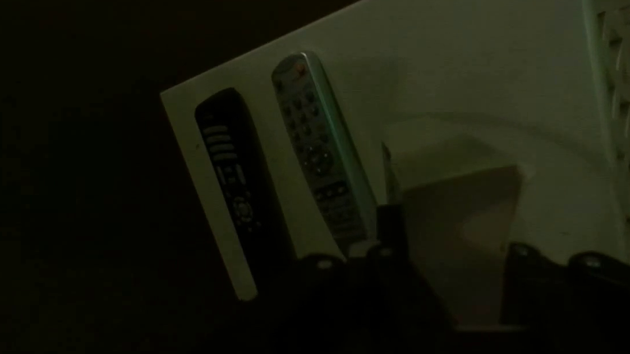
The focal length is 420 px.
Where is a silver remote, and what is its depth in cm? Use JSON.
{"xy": [338, 183], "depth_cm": 31.4}
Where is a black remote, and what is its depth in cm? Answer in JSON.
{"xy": [222, 114], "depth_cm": 37.2}
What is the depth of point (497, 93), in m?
0.244
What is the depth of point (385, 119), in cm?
29.6
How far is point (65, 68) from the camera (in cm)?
40.9
